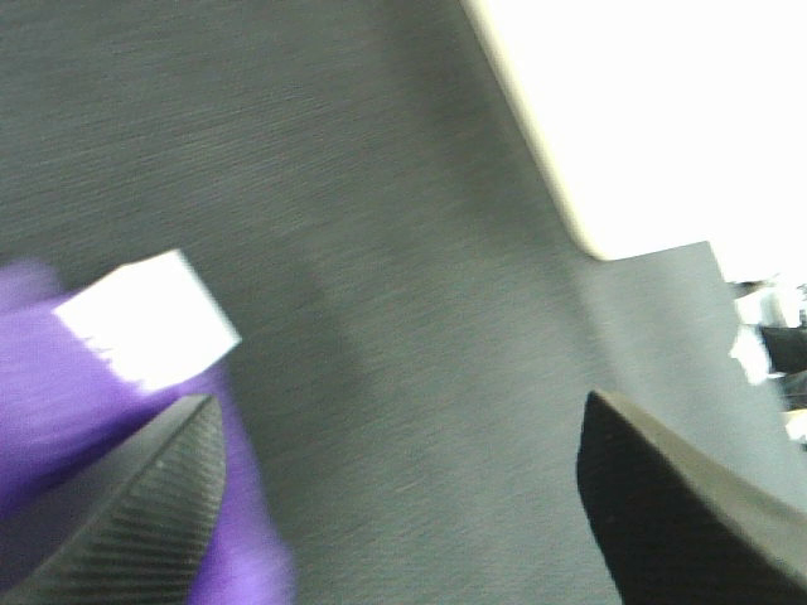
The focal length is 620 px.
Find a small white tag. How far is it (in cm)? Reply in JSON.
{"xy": [145, 318], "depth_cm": 13.9}
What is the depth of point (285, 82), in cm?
19.3
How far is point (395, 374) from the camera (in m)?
0.191
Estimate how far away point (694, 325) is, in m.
0.394
